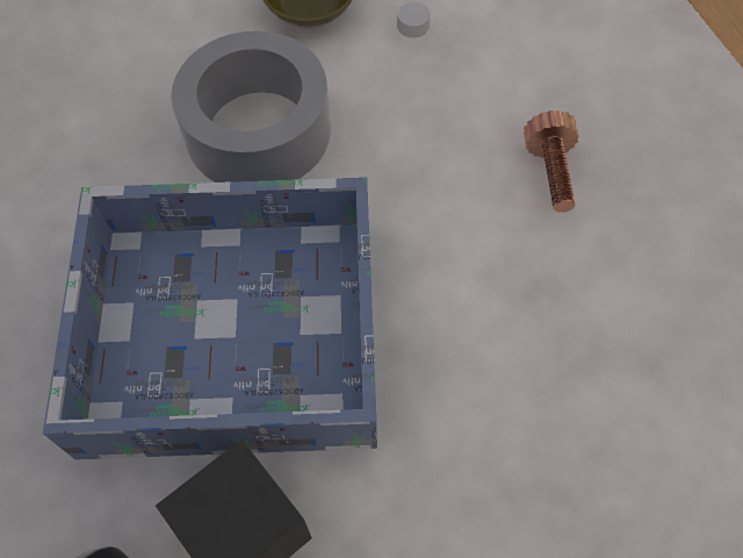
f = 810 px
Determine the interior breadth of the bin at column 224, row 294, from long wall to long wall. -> 152mm
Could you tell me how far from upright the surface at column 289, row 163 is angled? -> 0°
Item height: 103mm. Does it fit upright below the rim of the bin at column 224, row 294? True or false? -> false
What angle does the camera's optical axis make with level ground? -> 62°
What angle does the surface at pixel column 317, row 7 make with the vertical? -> 90°
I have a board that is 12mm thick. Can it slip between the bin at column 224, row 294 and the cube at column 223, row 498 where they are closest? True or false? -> false
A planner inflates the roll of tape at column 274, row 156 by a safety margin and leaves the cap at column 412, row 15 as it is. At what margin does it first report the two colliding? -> 94mm
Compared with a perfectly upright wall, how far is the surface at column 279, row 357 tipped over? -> 90°
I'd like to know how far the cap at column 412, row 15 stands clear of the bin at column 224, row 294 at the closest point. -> 180mm
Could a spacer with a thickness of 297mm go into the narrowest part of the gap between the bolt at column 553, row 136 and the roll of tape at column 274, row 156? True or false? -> false
